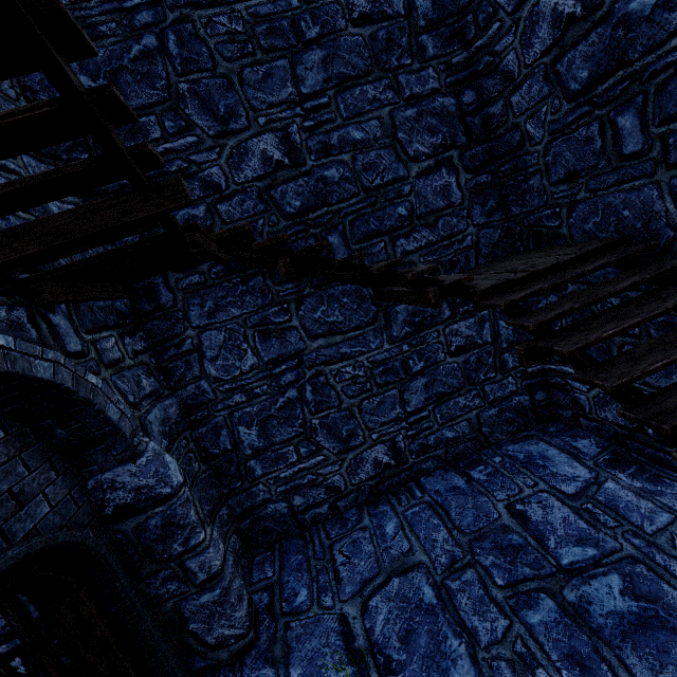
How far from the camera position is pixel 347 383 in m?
5.51

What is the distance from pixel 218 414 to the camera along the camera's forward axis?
5207 mm

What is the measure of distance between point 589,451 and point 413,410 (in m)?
2.74

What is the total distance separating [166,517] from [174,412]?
1538 millimetres

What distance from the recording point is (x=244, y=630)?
4.09 m

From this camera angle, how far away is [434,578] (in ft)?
13.8

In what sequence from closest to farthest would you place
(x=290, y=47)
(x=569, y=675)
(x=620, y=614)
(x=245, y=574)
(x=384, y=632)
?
(x=569, y=675) < (x=620, y=614) < (x=384, y=632) < (x=290, y=47) < (x=245, y=574)

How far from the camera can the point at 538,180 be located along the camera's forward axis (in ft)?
15.7

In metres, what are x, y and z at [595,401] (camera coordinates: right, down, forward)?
(4.01, 0.98, 5.29)

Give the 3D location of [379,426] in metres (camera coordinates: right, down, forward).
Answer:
(0.69, 1.49, 5.73)

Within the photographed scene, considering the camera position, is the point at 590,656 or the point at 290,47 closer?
the point at 590,656

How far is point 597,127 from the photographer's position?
12.4 ft

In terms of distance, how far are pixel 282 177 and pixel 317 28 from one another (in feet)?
6.68

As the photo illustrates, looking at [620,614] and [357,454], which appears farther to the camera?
[357,454]

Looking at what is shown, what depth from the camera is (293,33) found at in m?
4.62

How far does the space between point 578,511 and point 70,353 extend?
6146 mm

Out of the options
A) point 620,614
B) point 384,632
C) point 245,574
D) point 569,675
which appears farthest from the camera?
point 245,574

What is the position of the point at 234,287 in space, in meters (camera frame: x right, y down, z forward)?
(-1.53, -0.75, 4.98)

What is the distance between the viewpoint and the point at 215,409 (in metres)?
5.19

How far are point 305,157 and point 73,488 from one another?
4.85 m

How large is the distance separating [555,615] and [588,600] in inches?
14.7

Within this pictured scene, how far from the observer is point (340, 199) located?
5.06m
